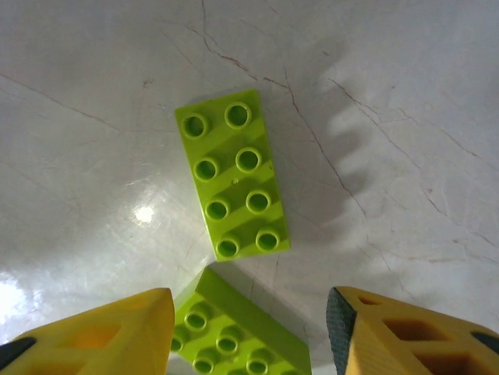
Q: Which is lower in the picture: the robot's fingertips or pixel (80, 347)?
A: In the picture, pixel (80, 347) appears lower than the robot's fingertips.
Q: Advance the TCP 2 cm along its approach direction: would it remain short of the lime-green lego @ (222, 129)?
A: Yep
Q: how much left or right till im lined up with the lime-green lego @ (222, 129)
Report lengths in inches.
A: Looks like 0.4 in left.
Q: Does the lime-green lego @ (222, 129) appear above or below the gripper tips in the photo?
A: In the photo, the lime-green lego @ (222, 129) is above the gripper tips.
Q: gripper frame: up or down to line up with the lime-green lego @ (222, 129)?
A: Go up.
